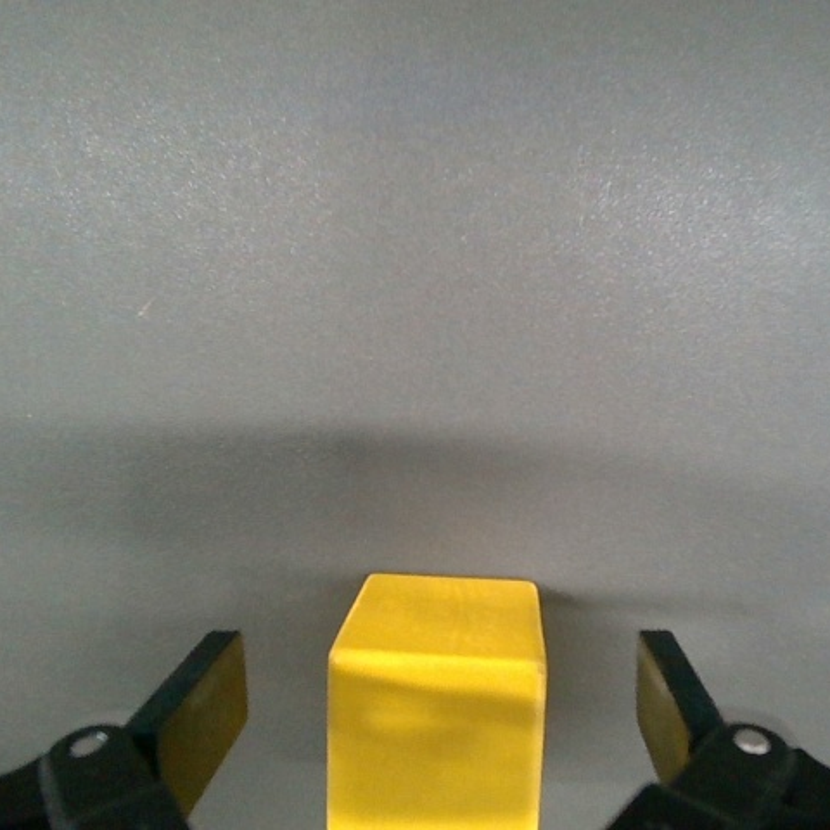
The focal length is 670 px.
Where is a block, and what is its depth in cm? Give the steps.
Pixel: (436, 706)
Edge pixels: (327, 702), (545, 702)
Apparent span = 545 - 327 = 218 px
Real span: about 4.6 cm
Distance from the camera = focal length * real span / apparent span = 670 * 4.6 / 218 = 14.1 cm
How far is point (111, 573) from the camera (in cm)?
19.7
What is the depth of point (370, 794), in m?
0.14
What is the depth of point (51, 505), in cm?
19.5
